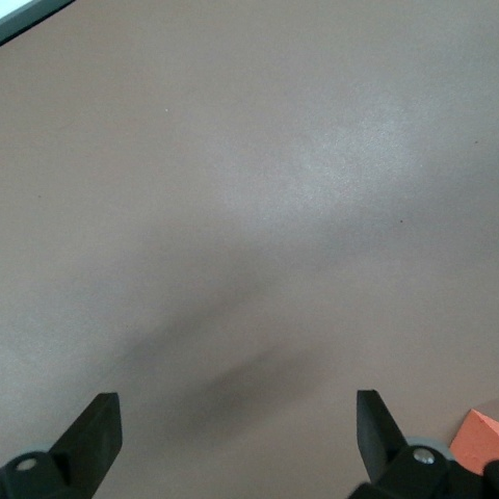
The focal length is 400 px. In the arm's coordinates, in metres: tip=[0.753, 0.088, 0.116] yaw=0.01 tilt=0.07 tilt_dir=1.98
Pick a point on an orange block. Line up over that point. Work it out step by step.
Orange block: at (484, 441)
Going straight down, the gripper lands at: (254, 326)
Gap right in the image ~ 0.152 m
Gap up in the image ~ -0.073 m
Image right, in the arm's axes = (cos(yaw), sin(yaw)) = (cos(0.01), sin(0.01)) = (1.000, 0.010)
Image up, in the arm's axes = (-sin(yaw), cos(yaw)) = (-0.010, 1.000)
Move = gap right * image right + gap up * image up = 0.152 * (1.000, 0.010) + (-0.073) * (-0.010, 1.000) = (0.153, -0.071) m
New position = tip + move = (0.753, 0.088) + (0.153, -0.071) = (0.906, 0.017) m
Length of the move = sqrt(0.153**2 + (-0.071)**2) = 0.169 m
Lined up to begin with (within 0.02 m)? 0.169 >= 0.02, so no
